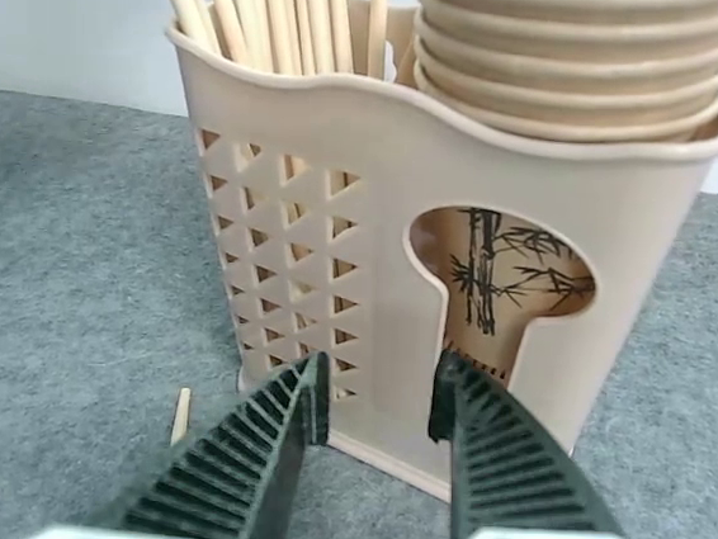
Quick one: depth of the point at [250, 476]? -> About 9.0 centimeters
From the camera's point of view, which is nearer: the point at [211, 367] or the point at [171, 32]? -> The point at [171, 32]
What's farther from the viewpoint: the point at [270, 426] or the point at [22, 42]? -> The point at [22, 42]
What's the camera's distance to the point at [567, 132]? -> About 11.7 centimeters
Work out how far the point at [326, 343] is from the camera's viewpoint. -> About 20.4 centimeters
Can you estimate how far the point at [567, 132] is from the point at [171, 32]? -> About 10.9 centimeters
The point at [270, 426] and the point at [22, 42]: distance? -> About 51.3 centimeters
